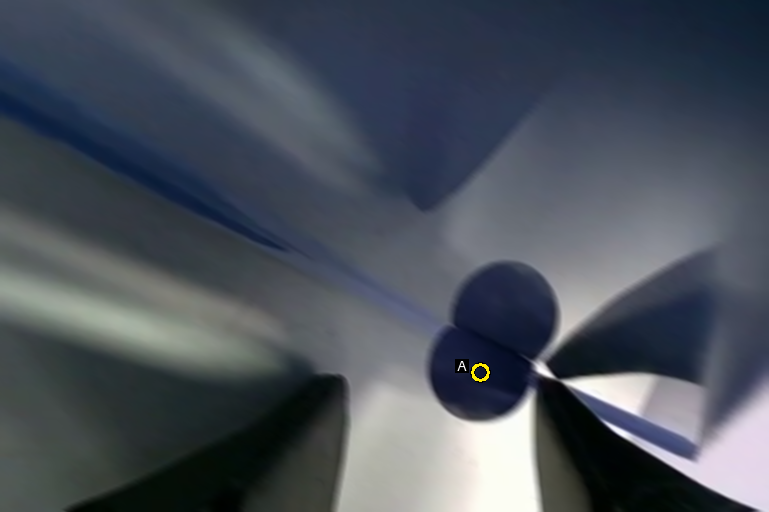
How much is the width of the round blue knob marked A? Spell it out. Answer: Two centimetres.
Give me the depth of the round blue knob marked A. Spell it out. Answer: Fourteen centimetres.
